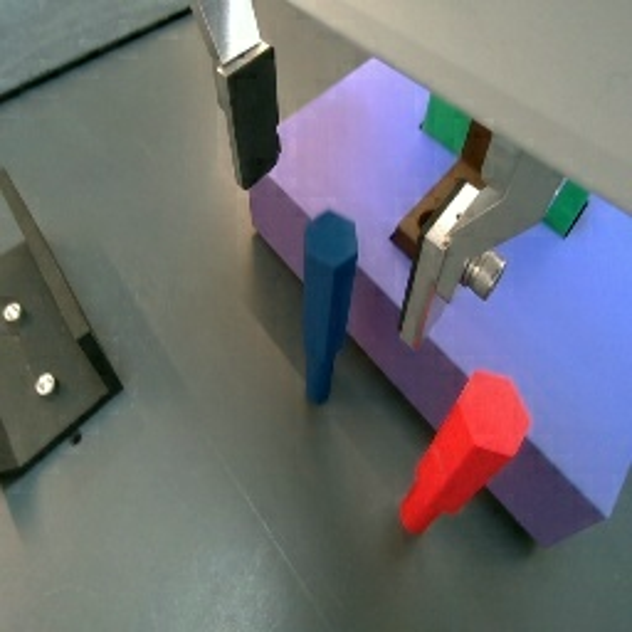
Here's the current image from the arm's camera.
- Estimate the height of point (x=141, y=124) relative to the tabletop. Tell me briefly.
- It's 0 centimetres up.
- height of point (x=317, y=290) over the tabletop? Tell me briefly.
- Its height is 8 centimetres.
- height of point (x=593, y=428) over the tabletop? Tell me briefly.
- Its height is 5 centimetres.
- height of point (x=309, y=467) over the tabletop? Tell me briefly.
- It's 0 centimetres up.
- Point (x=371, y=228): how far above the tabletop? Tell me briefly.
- It's 5 centimetres up.
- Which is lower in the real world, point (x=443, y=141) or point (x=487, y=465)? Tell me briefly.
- It's point (x=443, y=141).
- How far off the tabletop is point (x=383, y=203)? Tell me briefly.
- Its height is 5 centimetres.
